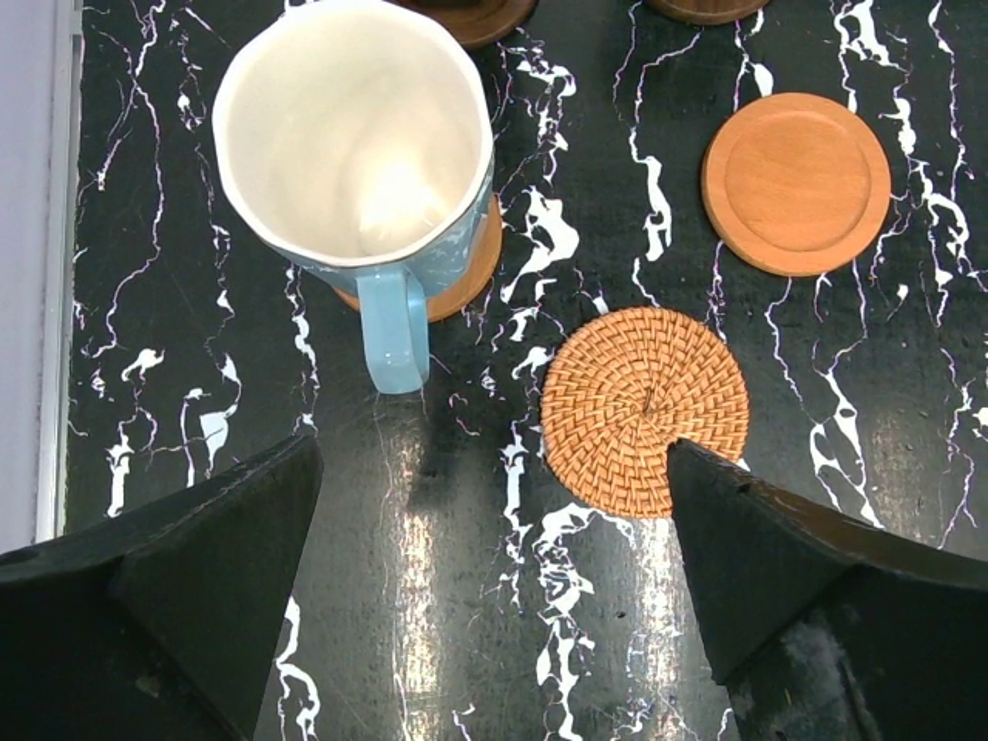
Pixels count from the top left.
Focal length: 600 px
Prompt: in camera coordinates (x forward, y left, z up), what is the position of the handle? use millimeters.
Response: (183, 31, 24)

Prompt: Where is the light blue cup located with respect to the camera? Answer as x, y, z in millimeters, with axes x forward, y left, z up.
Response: (222, 52, 86)

